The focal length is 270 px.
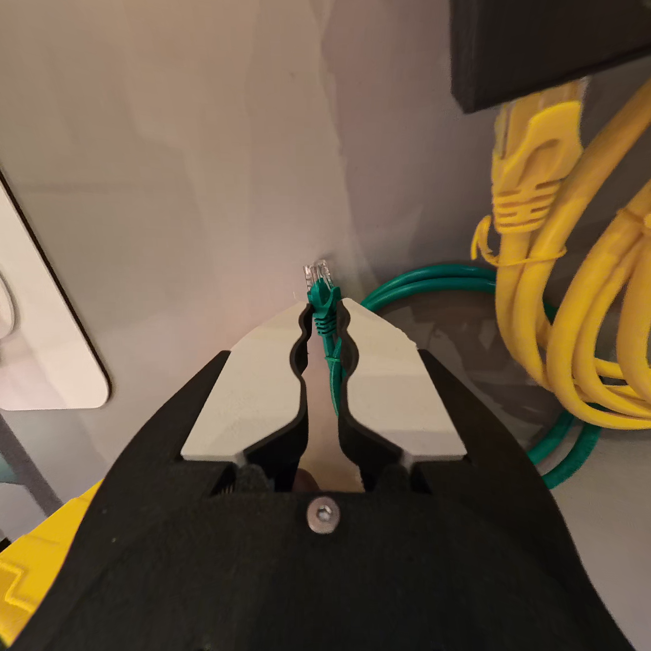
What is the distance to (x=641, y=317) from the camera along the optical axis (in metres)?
0.072

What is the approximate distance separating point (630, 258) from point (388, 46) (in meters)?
0.112

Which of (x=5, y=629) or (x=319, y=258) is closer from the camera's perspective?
(x=319, y=258)

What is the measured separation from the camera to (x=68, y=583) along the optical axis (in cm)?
4.4

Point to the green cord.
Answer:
(326, 318)

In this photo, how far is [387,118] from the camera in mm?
114

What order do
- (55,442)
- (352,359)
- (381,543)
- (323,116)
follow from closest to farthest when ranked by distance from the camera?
(381,543) → (352,359) → (323,116) → (55,442)

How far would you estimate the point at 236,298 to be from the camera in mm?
163

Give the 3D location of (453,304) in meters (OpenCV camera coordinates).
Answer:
(0.063, -0.010, 0.135)

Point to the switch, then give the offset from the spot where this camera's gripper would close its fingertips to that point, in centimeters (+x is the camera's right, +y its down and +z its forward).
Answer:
[549,45], offset (3.2, -3.0, -10.4)

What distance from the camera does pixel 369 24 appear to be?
105 millimetres

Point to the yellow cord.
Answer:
[528, 317]

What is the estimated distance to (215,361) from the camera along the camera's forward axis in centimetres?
8.9

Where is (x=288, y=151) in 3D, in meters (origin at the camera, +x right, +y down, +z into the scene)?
(-0.017, -0.081, 0.127)

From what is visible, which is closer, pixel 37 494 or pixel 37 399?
pixel 37 399

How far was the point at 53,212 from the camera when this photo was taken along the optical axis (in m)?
0.170

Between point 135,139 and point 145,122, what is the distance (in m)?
0.011

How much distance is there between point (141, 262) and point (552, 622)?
0.212 meters

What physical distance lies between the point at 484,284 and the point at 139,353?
223 millimetres

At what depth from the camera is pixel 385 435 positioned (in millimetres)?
67

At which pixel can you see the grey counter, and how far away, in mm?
[176,176], 144 mm
